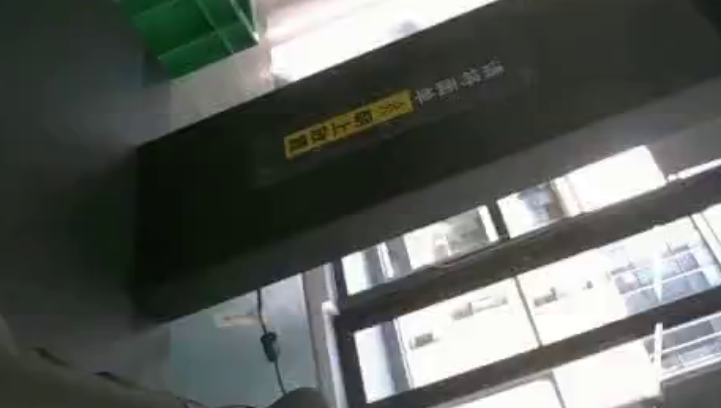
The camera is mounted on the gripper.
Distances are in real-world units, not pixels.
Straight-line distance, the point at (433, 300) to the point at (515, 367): 0.46 m.
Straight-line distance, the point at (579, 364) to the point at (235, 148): 2.08 m.
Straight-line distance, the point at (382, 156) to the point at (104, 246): 0.17 m.
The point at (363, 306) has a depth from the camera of 2.65 m.
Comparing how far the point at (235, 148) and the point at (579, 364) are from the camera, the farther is the point at (579, 364).
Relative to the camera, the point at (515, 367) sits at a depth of 2.31 m.
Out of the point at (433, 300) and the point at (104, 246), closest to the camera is the point at (104, 246).
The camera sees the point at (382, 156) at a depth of 0.42 m.
